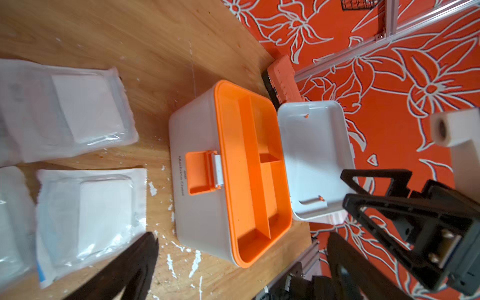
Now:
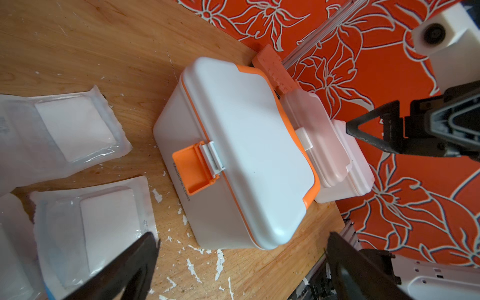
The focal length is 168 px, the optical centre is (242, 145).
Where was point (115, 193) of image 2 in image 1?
[114, 181]
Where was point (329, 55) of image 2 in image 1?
[340, 83]
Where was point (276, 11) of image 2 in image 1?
[302, 26]
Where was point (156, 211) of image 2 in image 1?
[149, 204]
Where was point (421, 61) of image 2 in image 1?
[419, 118]
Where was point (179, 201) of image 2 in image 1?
[172, 198]
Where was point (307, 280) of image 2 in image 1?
[267, 288]
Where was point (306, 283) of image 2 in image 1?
[266, 291]
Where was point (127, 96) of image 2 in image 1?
[143, 82]
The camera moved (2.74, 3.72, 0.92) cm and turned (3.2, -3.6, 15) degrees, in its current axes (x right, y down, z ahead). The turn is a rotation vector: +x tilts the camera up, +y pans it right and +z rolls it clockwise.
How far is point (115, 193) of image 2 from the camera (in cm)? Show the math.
Same point in image 1: (114, 181)
Lens distortion: small
Without the rotation = (114, 181) rotated by (-3.2, 3.6, -15) degrees = (142, 219)
Disparity in x = 142 − 115 = 27 px
Pixels from centre = 142 − 242 = -100 px
Depth = (focal length × move right − pixels from centre × move ahead) / disparity = (168 × 2.74 − (-100) × 0.92) / 27 = (460.32 − (-92)) / 27 = 552.32 / 27 = 20.5 cm
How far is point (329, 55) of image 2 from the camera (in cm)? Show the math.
Same point in image 1: (340, 83)
Lens distortion: small, but non-square pixels can throw off triangulation
Depth by eye ≈ 72.5 cm
